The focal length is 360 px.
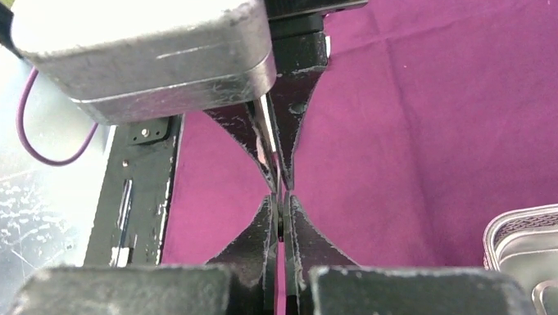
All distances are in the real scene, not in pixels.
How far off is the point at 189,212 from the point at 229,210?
0.184 feet

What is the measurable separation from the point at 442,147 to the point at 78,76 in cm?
37.4

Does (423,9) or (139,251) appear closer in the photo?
(139,251)

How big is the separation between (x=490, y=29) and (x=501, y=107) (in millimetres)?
117

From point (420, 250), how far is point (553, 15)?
0.323 m

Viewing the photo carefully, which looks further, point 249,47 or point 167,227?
point 167,227

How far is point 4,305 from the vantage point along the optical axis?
1.533 ft

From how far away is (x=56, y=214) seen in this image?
1.698 ft

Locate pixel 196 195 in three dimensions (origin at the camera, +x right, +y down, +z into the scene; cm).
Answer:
(-10.5, 4.8, 45.1)

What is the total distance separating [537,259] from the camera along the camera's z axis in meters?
0.291

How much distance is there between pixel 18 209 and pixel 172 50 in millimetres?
635

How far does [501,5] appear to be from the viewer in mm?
436

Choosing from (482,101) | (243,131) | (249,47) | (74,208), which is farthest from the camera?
(74,208)

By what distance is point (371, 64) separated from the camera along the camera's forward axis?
45.8cm

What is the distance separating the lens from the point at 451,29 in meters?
0.443

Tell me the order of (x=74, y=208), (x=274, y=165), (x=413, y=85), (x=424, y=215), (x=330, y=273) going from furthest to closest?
(x=74, y=208) → (x=413, y=85) → (x=424, y=215) → (x=274, y=165) → (x=330, y=273)

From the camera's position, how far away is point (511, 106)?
0.368 metres

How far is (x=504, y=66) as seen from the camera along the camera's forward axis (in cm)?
39.4

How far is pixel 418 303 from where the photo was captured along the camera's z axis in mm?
31

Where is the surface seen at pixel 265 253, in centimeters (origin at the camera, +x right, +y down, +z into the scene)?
(-0.3, 2.3, 8.6)

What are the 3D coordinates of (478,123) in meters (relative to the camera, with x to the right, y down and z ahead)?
(0.212, -0.036, 0.372)

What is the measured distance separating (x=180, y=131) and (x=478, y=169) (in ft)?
1.260
